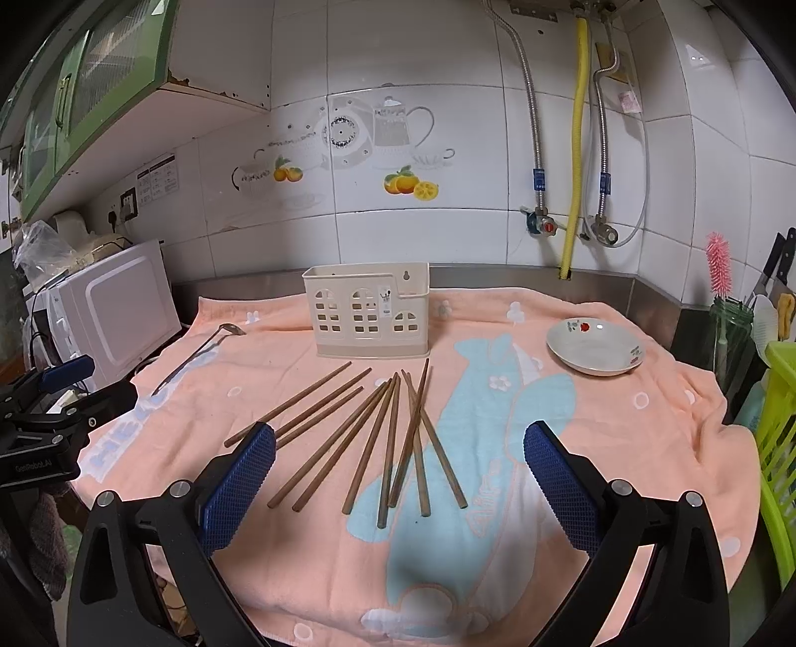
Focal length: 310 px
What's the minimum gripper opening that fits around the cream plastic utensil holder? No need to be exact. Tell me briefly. The cream plastic utensil holder is roughly 0.19m across.
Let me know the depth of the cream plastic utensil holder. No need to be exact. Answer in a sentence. In camera coordinates, the cream plastic utensil holder has a depth of 0.47m.
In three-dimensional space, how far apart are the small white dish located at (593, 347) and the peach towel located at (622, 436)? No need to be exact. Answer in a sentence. The distance separating the small white dish and the peach towel is roughly 0.22m.
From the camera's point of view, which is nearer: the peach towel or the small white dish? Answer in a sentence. Depth-wise, of the peach towel and the small white dish, the nearer is the peach towel.
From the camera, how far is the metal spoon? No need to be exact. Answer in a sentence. From the viewpoint of this photo, the metal spoon is 0.57m away.
